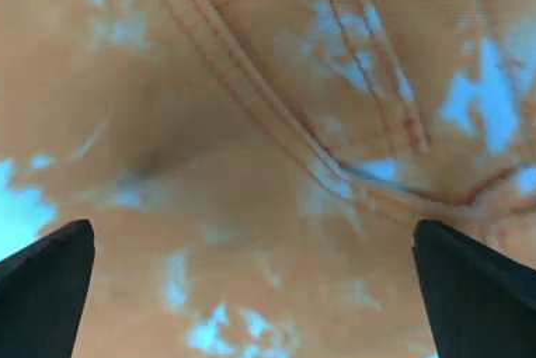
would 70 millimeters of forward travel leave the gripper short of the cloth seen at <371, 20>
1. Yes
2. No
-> 2
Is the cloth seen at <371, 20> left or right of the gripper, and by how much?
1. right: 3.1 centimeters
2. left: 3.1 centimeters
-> 1
